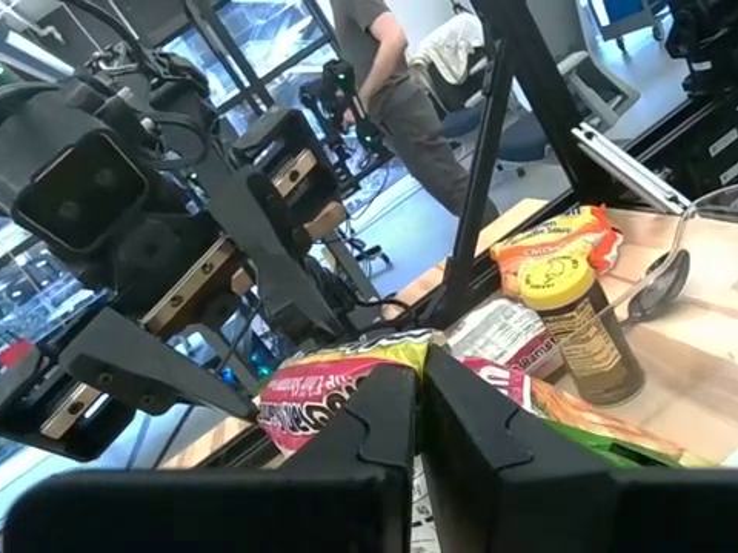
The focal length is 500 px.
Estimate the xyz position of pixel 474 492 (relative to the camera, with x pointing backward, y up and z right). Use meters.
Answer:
(-0.066, -0.029, 0.014)

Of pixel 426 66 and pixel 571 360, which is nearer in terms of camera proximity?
pixel 571 360

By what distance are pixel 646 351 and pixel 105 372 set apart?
14.66 inches

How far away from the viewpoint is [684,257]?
400 mm

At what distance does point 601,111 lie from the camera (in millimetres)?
2096

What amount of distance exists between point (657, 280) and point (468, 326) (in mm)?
161

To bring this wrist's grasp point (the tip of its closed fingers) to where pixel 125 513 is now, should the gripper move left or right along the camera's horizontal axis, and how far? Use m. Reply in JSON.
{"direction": "left", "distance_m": 0.029}

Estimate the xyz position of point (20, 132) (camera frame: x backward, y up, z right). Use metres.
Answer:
(-0.190, 0.055, -0.133)

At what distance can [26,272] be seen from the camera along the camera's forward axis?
4.211 m

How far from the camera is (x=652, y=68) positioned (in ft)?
10.996

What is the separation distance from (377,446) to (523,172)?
139.17 inches

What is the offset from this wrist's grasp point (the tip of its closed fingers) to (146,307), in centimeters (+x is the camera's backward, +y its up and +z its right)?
(-10.8, 0.6, -10.8)

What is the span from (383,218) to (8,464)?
12.876 feet

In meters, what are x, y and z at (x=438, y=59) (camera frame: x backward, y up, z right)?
(-3.594, 1.571, 0.505)

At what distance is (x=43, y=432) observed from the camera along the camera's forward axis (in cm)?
20.1

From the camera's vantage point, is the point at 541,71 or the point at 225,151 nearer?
the point at 225,151

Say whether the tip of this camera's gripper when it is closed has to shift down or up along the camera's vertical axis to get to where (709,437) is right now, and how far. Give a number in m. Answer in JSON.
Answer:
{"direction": "down", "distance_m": 0.078}

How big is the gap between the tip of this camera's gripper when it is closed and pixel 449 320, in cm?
49.1

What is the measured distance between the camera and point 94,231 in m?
0.203

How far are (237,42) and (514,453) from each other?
407.9 cm

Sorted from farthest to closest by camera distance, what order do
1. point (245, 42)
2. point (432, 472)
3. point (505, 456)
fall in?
point (245, 42), point (432, 472), point (505, 456)

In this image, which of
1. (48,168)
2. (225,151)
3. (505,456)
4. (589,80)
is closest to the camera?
(505,456)

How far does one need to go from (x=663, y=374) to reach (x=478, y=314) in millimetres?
160

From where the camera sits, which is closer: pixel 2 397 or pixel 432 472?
pixel 432 472

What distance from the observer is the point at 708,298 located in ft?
1.285

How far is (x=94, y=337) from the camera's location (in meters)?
0.191

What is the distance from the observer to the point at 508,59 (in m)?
0.542
